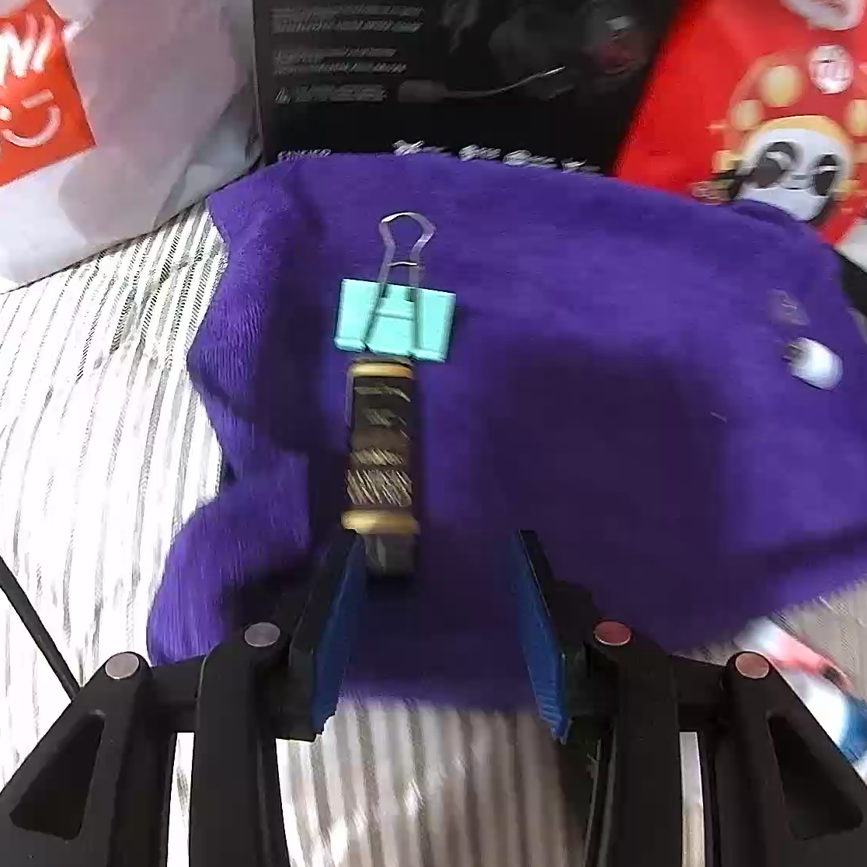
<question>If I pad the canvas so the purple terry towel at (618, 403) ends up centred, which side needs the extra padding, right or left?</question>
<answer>right</answer>
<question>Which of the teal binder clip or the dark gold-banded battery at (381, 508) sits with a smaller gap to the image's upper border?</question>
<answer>the teal binder clip</answer>
